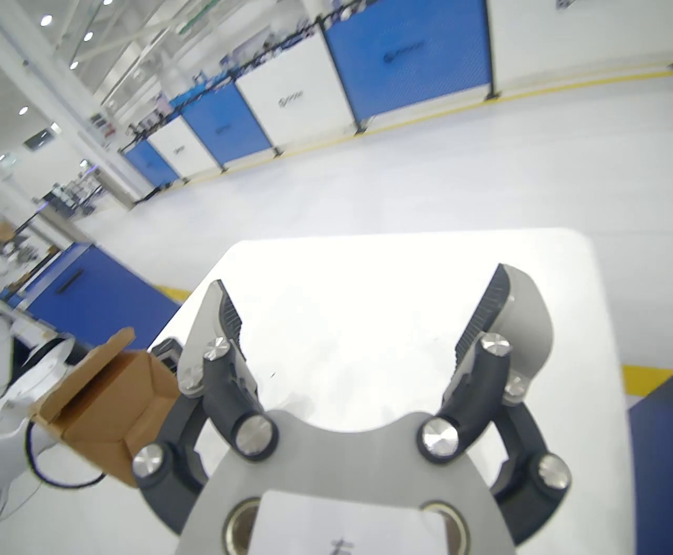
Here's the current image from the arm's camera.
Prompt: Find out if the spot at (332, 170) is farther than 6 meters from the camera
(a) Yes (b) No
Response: (b)

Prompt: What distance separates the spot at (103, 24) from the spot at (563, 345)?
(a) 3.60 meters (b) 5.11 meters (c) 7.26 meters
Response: (c)

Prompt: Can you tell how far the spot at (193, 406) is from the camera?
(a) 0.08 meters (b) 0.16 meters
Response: (a)

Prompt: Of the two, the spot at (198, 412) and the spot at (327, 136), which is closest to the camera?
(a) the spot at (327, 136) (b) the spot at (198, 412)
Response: (b)

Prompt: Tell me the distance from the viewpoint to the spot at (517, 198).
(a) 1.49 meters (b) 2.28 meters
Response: (a)

